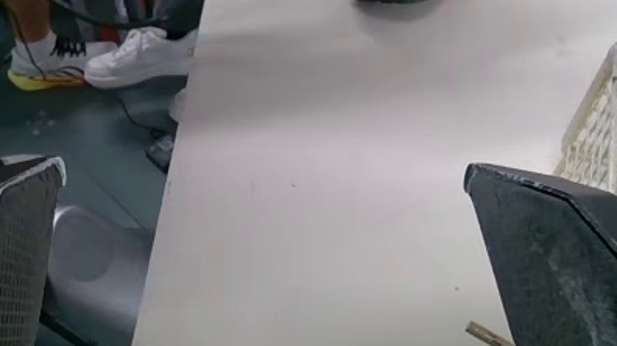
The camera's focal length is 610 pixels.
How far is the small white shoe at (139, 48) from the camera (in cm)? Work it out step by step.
Actual span ≈ 11.6 cm
Edge pixels: (136, 29), (145, 80)
Span in the image = √((145 − 136)² + (80 − 29)²) = 52 px
Depth = focal length × actual span / span in the image = 610 × 11.6 / 52 = 136.1 cm
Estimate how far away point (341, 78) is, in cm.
41.2
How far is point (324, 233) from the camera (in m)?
0.336
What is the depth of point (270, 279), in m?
0.322
